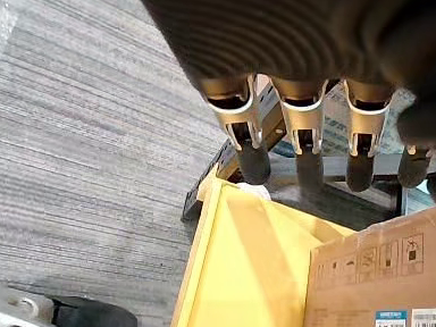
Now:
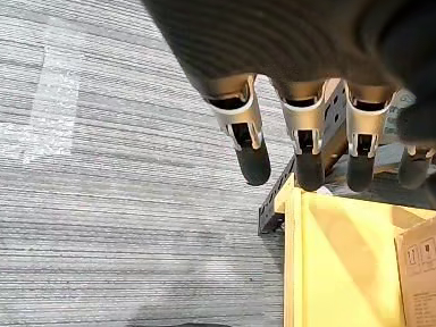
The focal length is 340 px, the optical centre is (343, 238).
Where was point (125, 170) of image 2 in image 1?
[44, 121]
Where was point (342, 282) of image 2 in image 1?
[244, 283]
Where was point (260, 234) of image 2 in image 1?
[183, 219]
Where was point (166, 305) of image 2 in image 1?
[55, 274]
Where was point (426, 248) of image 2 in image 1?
[333, 265]
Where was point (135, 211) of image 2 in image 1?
[44, 166]
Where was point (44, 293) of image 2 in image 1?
out of view
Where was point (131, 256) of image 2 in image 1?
[27, 213]
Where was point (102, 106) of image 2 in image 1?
[36, 49]
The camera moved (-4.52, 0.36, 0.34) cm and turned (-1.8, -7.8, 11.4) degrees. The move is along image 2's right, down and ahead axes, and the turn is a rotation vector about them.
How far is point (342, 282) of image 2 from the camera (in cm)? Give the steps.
In image 1: (244, 283)
Lens distortion: small
Without the rotation = (244, 283) rotated by (1.8, 7.8, -11.4) degrees = (302, 285)
Disparity in x = 302 - 342 = -40 px
Pixels from centre = 302 - 343 = -41 px
Depth = (focal length * move right - pixels from centre * move ahead) / disparity = (340 * (-4.52) - (-41) * 0.34) / (-40) = (-1536.8 - (-13.94)) / (-40) = -1522.86 / (-40) = 38.1 cm
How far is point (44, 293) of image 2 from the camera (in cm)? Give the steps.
In image 1: out of view, so can't triangulate
Depth ~ 46.3 cm
